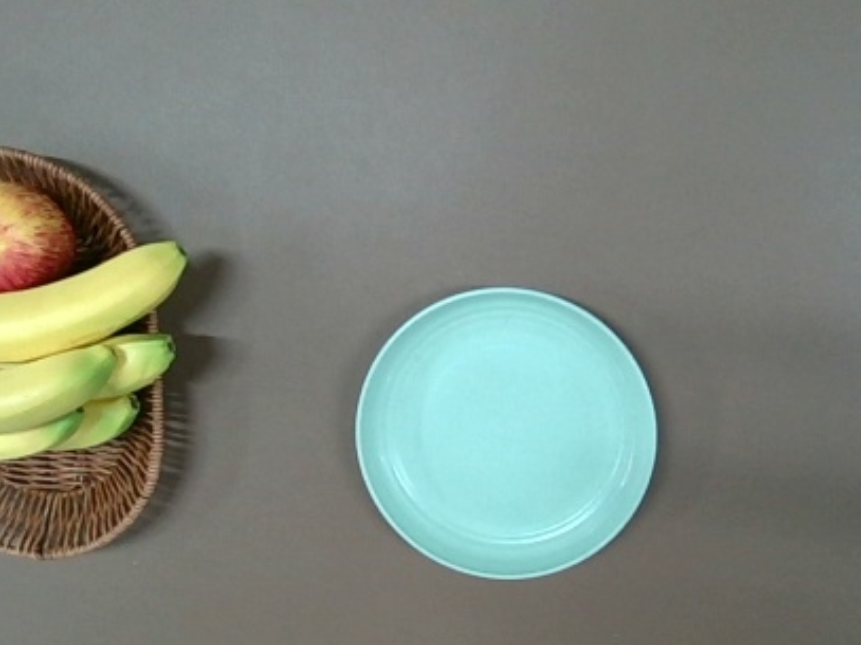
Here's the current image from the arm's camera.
If a slot were just wide enough for the red-yellow apple to pass through, could the pale mint-green plate located at column 504, row 411 pass through it too? no
Which word should go in the gap of 'in real life, the red-yellow apple is ___ than the pale mint-green plate located at column 504, row 411', smaller or bigger? smaller
From the middle of the image, which direction, left or right, should a sideways sweep go so that it reaches the border having never met the red-yellow apple? right
Which way does the red-yellow apple travel if it's shoved inward, toward the photo's middle, right or left? right
Which direction of camera yaw, right or left, would bring the brown wicker basket located at column 58, row 502 closer to the middle of the image? left
